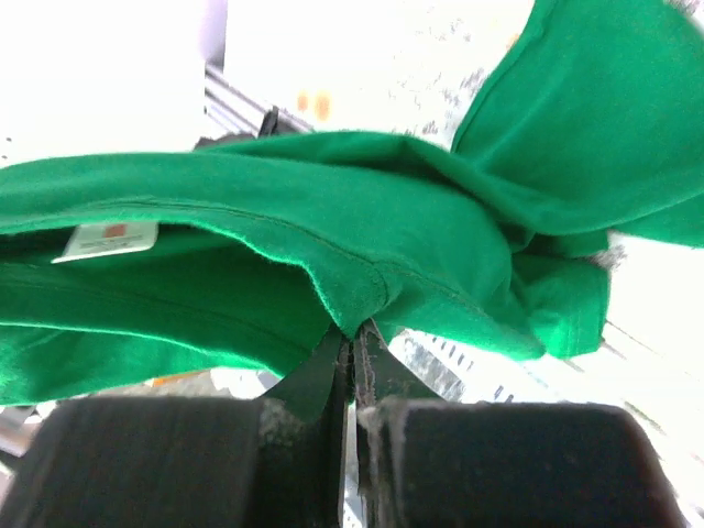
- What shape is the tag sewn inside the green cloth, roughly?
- Rectangular
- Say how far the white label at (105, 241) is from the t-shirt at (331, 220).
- about 91mm
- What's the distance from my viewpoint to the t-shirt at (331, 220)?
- about 148mm
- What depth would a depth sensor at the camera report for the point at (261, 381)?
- about 770mm
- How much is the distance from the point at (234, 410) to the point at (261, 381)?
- about 777mm
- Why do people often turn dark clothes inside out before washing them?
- It helps reduce fading and wear on the side that shows.
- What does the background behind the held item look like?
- It is a bright, overexposed and cluttered area, with mostly white surfaces and some dark striped or speckled patches.
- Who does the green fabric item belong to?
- I can't tell from the photo who owns it.
